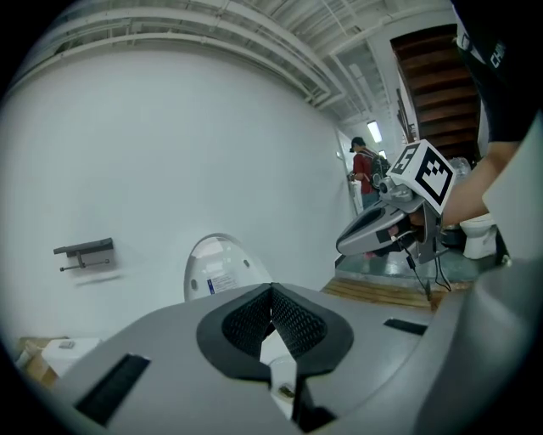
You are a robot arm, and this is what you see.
<question>What distance is the lid seen at (x=220, y=265) from the camera at in cm?</question>
<answer>55.5 centimetres</answer>
<question>camera to point (x=215, y=279) longer than camera to point (x=371, y=295)? Return a boolean.</question>
<answer>false</answer>
<question>depth of point (x=337, y=279)
(Unit: cm)</question>
<answer>132.6 centimetres</answer>
<question>I want to know how far point (x=299, y=163) is from the camera. (Unit: cm)</question>
<answer>112.5 centimetres</answer>
